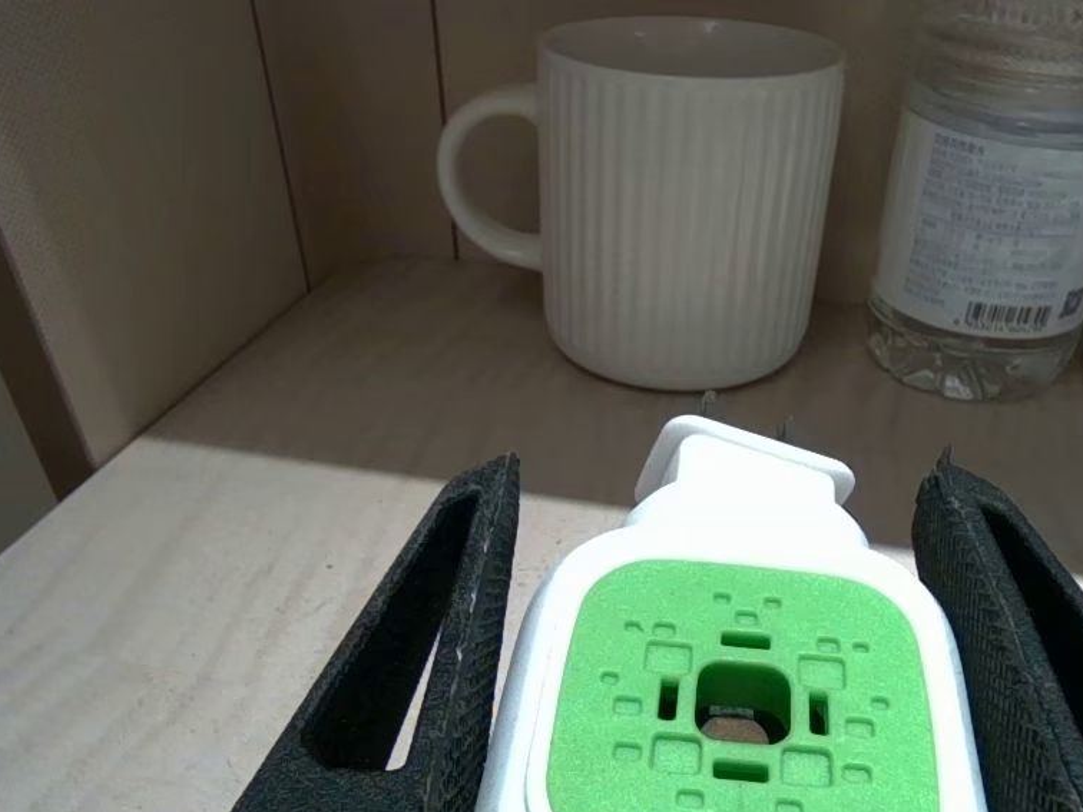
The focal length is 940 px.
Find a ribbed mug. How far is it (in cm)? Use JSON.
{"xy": [692, 202], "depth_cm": 27.8}
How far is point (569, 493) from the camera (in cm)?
26.6
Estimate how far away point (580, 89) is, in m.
0.267
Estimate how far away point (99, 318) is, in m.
0.263
